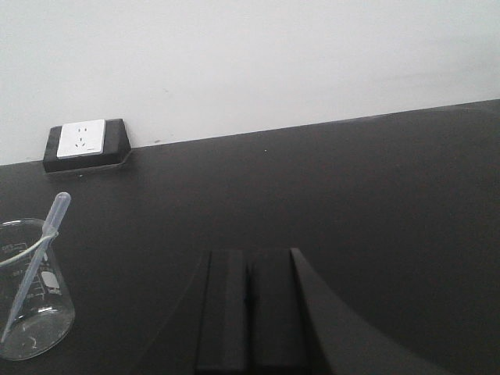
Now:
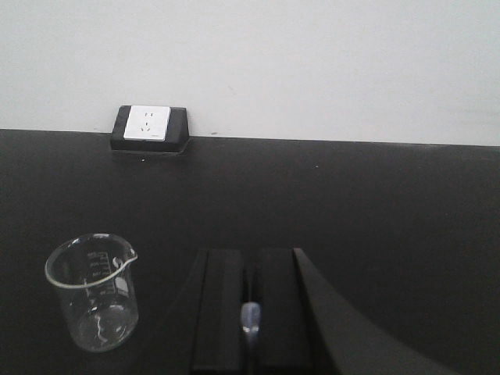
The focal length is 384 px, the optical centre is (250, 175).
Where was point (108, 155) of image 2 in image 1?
[41, 179]
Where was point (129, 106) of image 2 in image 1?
[60, 126]
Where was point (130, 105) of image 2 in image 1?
[61, 125]
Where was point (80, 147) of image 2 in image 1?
[11, 176]
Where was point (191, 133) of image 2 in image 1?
[132, 145]
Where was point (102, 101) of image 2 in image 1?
[30, 126]
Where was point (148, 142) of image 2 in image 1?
[85, 157]
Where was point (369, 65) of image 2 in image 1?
[298, 46]
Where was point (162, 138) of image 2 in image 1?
[100, 150]
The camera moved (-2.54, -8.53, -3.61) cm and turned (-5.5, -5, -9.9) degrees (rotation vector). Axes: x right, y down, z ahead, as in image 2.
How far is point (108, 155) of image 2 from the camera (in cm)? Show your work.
Match in image 1: (41, 179)
Lens distortion: small
With the camera's turn undone = (41, 179) rotated by (5.5, 5, 9.9) degrees = (86, 111)
Disparity in y = 111 - 155 = -44 px
Pixels from centre = 111 - 175 = -64 px
Depth = (focal length * move down - pixels from centre * move ahead) / disparity = (384 * (-8.53) - (-64) * (-3.61)) / (-44) = (-3275.52 - 231.04) / (-44) = -3506.56 / (-44) = 79.7 cm
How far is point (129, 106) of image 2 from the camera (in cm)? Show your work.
Match in image 1: (60, 126)
Lens distortion: small
With the camera's turn undone = (60, 126) rotated by (5.5, 5, 9.9) degrees = (111, 62)
Disparity in y = 62 - 106 = -44 px
Pixels from centre = 62 - 175 = -113 px
Depth = (focal length * move down - pixels from centre * move ahead) / disparity = (384 * (-8.53) - (-113) * (-3.61)) / (-44) = (-3275.52 - 407.93) / (-44) = -3683.45 / (-44) = 83.7 cm
